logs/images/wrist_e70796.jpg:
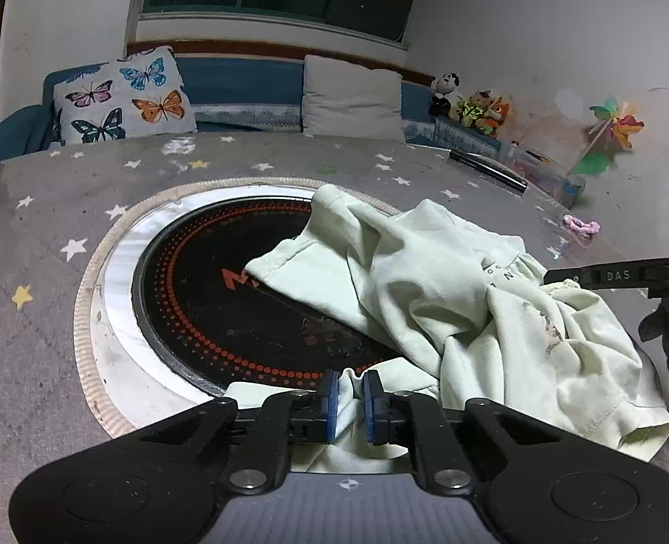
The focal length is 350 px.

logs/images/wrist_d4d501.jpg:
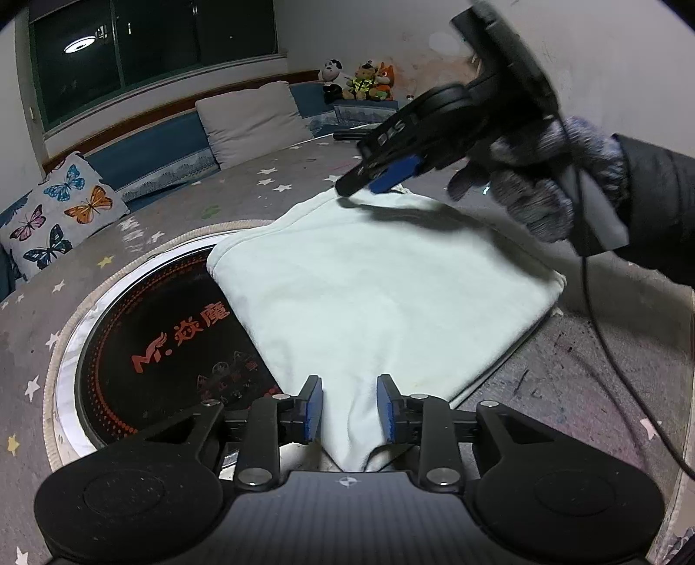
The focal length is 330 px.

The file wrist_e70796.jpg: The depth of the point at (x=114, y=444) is 6.1 centimeters.
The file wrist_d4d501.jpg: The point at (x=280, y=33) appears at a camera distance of 203.4 centimeters.
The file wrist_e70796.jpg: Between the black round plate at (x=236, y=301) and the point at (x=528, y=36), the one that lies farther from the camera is the point at (x=528, y=36).
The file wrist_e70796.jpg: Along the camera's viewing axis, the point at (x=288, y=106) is 172.6 centimeters out.
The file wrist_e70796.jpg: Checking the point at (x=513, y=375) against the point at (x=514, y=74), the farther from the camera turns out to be the point at (x=514, y=74).
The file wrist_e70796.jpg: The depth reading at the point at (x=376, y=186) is 41.0 centimeters.
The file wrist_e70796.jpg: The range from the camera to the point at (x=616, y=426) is 11.8 centimeters.
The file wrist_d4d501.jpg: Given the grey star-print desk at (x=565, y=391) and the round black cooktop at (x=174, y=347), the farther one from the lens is the round black cooktop.
